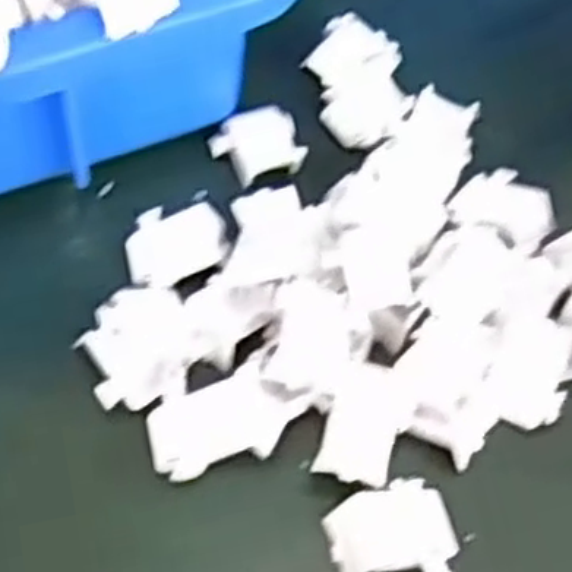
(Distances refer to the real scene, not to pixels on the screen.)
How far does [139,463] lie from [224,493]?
1.07 inches

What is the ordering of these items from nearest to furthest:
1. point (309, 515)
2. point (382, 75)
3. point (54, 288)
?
point (309, 515) → point (54, 288) → point (382, 75)

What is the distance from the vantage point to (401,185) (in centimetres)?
35.4

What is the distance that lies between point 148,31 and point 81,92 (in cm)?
2.9

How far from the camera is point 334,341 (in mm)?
323

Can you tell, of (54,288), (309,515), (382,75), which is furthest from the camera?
(382,75)

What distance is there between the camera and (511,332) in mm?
323

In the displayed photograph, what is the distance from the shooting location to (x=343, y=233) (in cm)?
34.7

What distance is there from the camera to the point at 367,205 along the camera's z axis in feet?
1.153

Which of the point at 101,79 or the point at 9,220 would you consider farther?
the point at 9,220

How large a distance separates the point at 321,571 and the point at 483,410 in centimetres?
7.0

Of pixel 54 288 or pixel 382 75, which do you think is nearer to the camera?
pixel 54 288

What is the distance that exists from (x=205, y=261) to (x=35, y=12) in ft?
0.327

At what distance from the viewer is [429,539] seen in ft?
0.985

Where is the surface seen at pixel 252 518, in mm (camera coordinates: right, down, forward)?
(-10, 68, 309)

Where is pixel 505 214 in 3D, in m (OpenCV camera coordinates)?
(0.077, -0.025, 0.363)

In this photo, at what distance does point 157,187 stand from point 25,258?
0.177 ft

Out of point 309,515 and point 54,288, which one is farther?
point 54,288

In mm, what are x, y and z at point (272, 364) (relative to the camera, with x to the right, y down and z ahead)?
(-4, 24, 322)

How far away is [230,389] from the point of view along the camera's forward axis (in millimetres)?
320

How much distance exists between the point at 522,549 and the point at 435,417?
0.231ft

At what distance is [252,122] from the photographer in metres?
0.381

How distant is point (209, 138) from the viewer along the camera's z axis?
38.2cm
